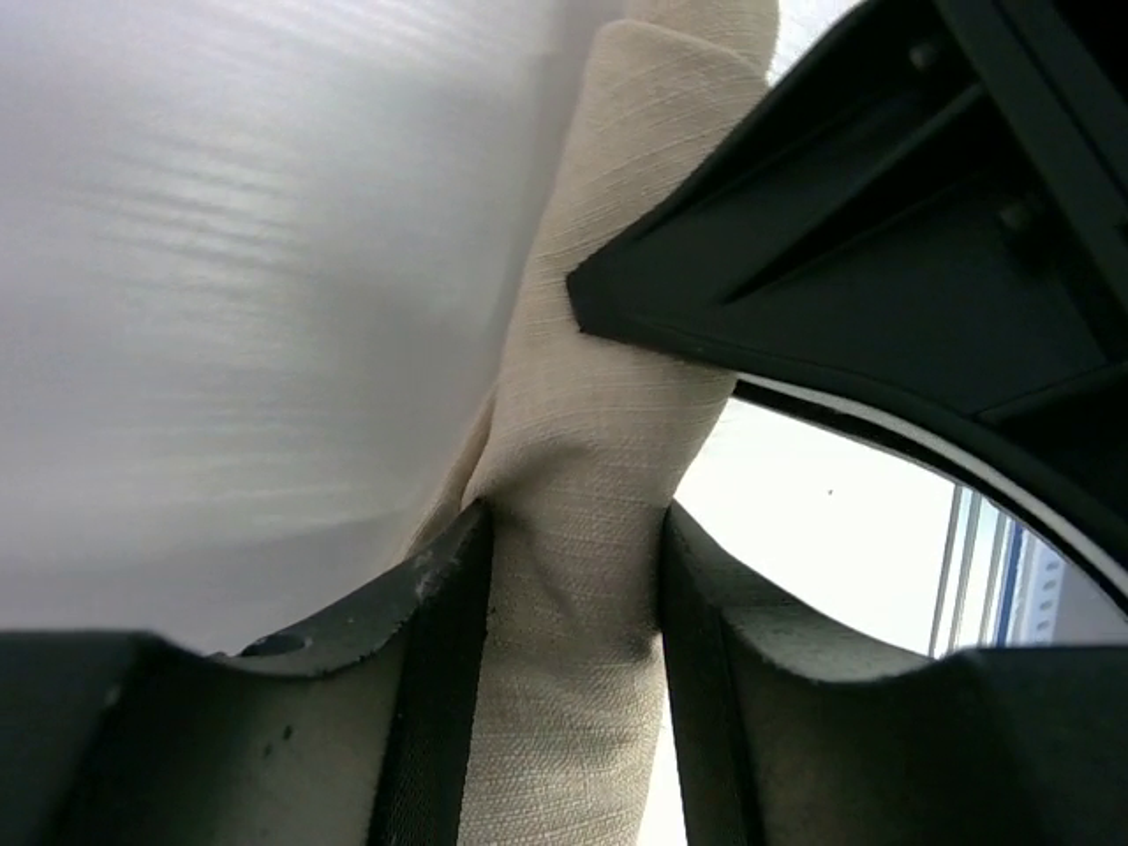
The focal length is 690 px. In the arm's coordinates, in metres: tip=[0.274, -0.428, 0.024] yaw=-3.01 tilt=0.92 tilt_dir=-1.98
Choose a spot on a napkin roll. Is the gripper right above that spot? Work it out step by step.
Napkin roll: pixel (573, 531)
Where the gripper would land: (566, 512)
Error right in the picture ≈ -0.006 m
Error up in the picture ≈ 0.000 m
Picture right, in the arm's axes = (cos(yaw), sin(yaw)) = (cos(-3.01), sin(-3.01)) = (-0.991, -0.131)
Picture up, in the arm's axes = (-sin(yaw), cos(yaw)) = (0.131, -0.991)
Move = error right * picture right + error up * picture up = -0.006 * (-0.991, -0.131) + 0.000 * (0.131, -0.991) = (0.006, 0.001) m
Target = tip + move = (0.274, -0.428) + (0.006, 0.001) = (0.280, -0.427) m
Distance to move = sqrt(0.006^2 + 0.001^2) = 0.006 m
Lined up (within 0.02 m)? 0.006 < 0.02, so yes
